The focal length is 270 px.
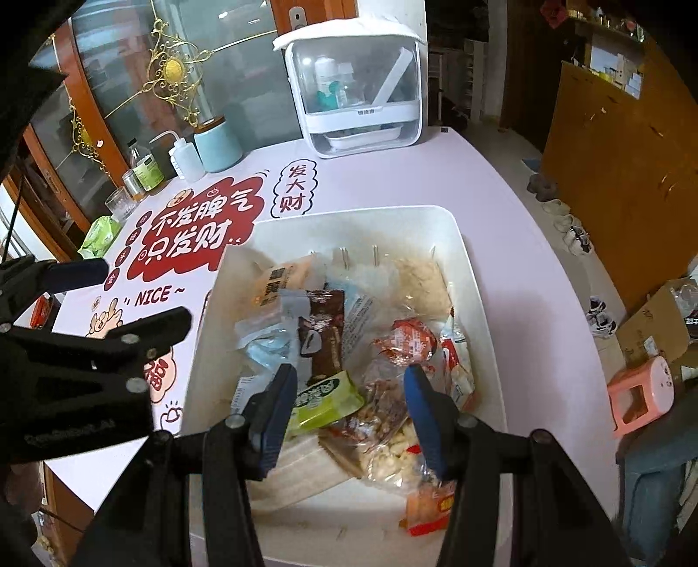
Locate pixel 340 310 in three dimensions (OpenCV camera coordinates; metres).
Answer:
(-0.008, 0.009, 0.220)

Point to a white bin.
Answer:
[475,279]

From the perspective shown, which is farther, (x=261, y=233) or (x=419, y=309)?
(x=261, y=233)

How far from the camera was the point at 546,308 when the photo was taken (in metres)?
0.274

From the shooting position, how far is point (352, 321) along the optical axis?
25.4cm

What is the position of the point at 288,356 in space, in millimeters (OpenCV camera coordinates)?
(-52, 48, 221)

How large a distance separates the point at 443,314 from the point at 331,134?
42.6 cm

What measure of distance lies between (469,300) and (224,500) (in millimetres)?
223

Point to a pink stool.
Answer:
[641, 392]

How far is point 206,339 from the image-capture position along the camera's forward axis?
216 mm

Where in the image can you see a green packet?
[100, 233]

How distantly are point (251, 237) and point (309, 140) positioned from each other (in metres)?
0.310

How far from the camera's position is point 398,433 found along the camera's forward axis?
19.2 centimetres

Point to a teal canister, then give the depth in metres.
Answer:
(218, 146), 0.525 metres

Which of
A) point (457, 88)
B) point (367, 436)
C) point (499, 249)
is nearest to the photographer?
point (367, 436)

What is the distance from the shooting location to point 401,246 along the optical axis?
1.010ft

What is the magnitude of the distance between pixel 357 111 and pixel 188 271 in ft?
1.395

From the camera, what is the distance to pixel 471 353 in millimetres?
211

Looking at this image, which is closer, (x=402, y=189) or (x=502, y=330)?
(x=502, y=330)

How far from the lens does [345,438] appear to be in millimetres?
180

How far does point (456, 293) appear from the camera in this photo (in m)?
0.253

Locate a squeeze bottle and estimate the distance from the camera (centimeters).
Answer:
[185,159], 53.0 centimeters

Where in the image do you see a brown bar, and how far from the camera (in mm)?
(325,336), 211 mm
